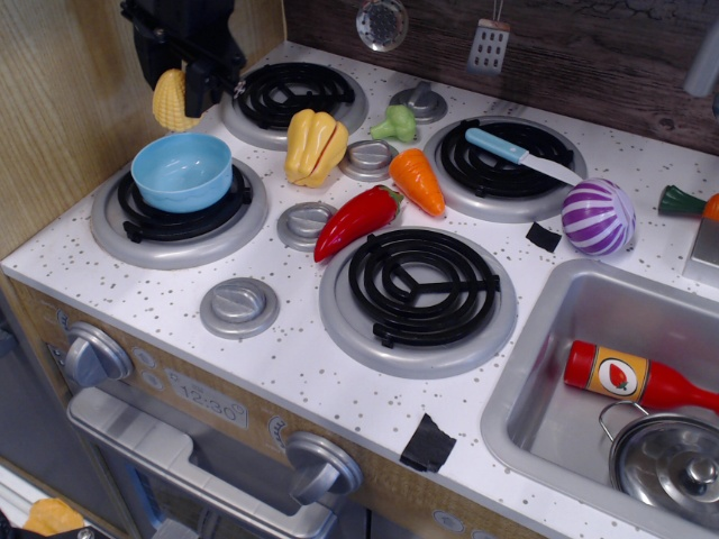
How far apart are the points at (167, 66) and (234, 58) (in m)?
0.085
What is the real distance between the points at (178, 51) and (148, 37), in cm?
2.0
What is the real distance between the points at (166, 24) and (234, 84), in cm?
5.4
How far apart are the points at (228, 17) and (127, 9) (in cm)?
7.1
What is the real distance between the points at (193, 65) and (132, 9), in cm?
6.4
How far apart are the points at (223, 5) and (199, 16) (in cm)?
2.1
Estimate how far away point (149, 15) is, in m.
0.441
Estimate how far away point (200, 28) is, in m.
0.429
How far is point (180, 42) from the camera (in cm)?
44.5
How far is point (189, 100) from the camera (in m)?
0.461
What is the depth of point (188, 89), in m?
0.452
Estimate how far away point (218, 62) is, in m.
0.436
